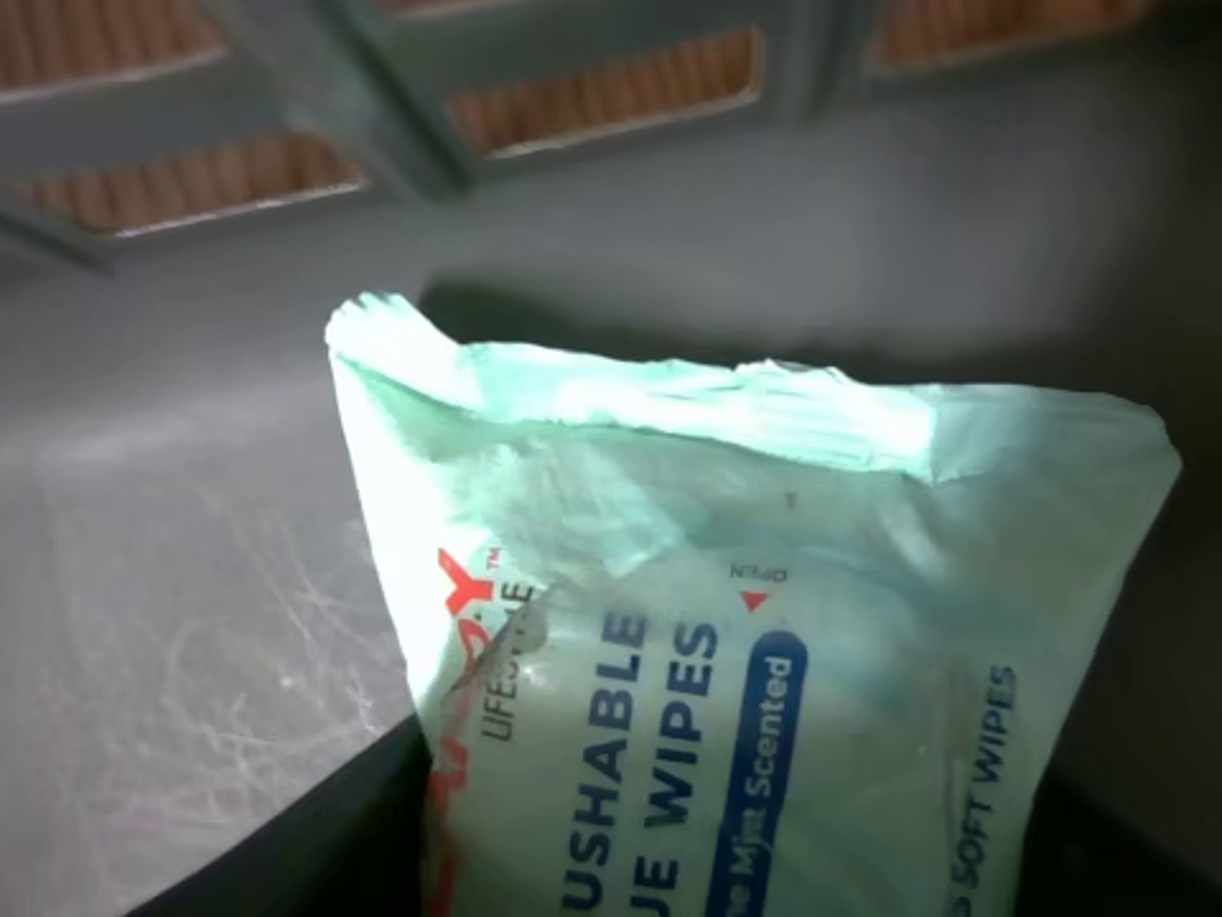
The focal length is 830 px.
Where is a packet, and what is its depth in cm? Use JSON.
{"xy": [749, 574], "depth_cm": 6.8}
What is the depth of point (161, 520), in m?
0.099
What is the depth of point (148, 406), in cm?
9.8
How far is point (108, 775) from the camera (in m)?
0.099
